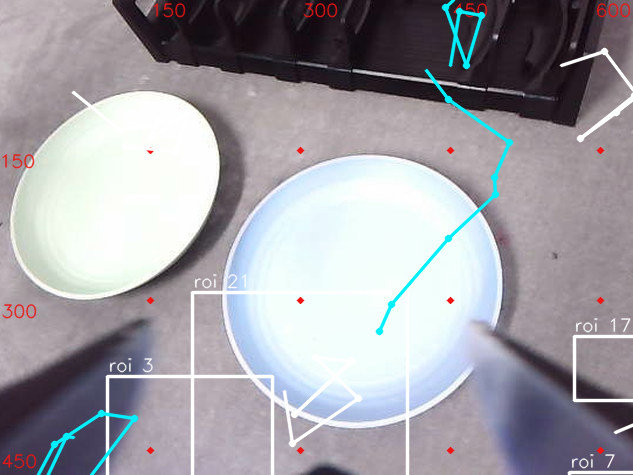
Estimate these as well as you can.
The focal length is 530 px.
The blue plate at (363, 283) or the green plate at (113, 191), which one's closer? The blue plate.
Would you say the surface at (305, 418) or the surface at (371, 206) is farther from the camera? The surface at (371, 206).
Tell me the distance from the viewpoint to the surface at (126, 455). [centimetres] 39.5 centimetres.
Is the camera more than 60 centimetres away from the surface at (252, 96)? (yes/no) No.
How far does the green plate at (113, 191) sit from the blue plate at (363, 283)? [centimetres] 25.5 centimetres.
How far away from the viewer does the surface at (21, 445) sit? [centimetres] 8.0 centimetres.
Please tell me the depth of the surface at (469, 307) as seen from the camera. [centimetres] 37.2 centimetres.
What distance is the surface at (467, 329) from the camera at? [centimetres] 36.7 centimetres.
